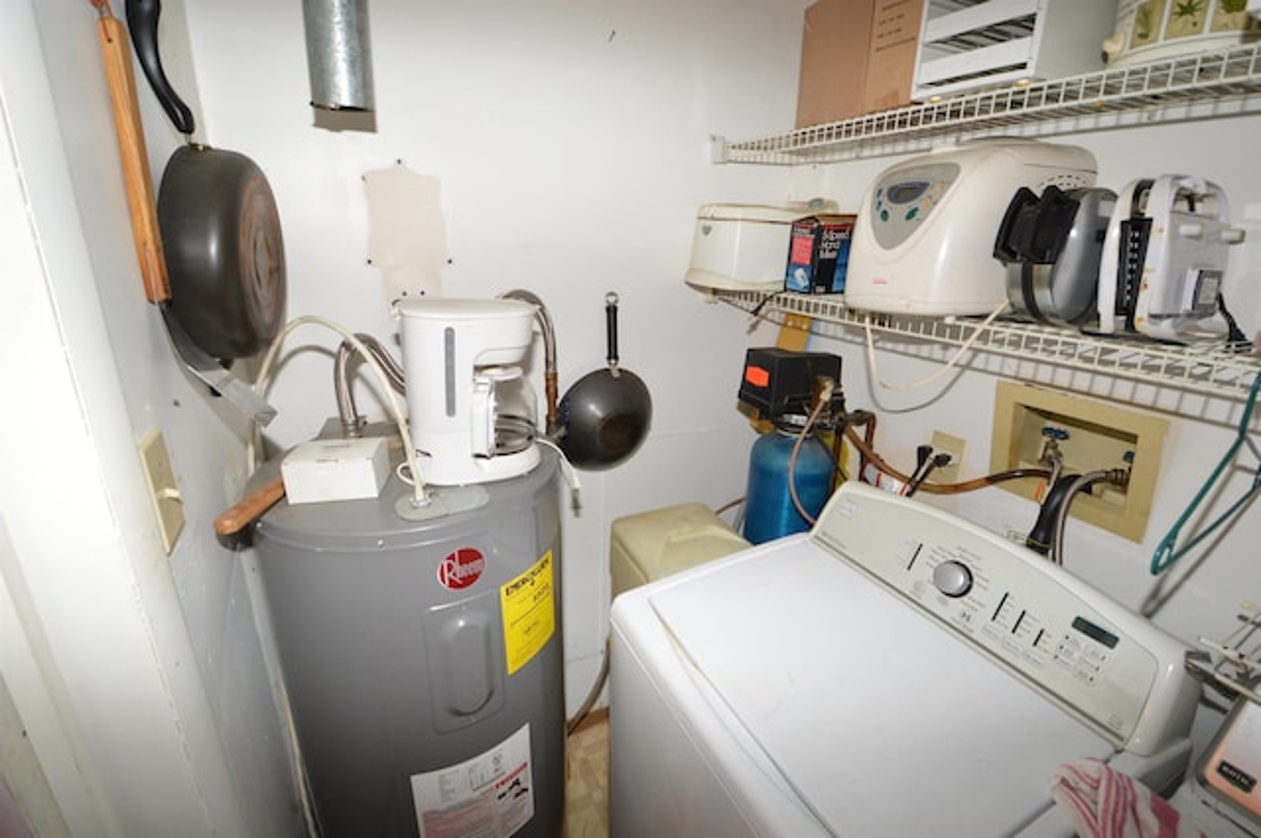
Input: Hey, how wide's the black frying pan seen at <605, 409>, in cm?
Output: 18.1 cm
